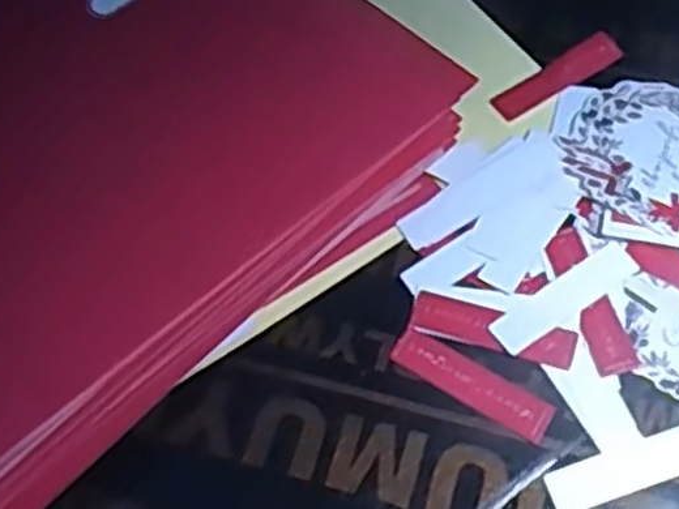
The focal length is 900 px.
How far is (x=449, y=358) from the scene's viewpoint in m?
0.324

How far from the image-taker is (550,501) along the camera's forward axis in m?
0.298

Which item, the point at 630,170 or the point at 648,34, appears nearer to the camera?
the point at 630,170

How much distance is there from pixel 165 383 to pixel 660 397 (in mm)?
172

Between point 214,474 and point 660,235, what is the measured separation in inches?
7.20

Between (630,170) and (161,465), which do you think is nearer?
(161,465)

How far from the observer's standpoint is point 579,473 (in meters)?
0.301

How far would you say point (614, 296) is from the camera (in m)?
0.327

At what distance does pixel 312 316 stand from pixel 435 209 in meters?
0.064

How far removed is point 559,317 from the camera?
325 mm

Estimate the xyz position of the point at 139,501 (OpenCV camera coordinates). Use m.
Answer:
(-0.067, 0.083, 0.305)

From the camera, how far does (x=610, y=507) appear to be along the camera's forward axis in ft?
0.971

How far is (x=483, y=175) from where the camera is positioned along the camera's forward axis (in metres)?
0.355

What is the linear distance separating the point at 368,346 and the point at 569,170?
0.343 feet

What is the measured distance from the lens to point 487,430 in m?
0.311

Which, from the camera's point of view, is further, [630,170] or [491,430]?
[630,170]

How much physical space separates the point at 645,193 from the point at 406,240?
0.092 m

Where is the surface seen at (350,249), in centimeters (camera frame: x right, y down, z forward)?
(0.4, -0.2, 35.0)

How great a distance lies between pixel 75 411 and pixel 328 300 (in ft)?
0.329

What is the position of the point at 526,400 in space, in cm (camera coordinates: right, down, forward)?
(6.6, 5.1, 31.4)

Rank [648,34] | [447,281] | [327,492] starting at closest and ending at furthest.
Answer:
1. [327,492]
2. [447,281]
3. [648,34]

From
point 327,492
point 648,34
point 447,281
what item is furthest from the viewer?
point 648,34

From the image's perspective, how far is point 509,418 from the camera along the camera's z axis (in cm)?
31.2
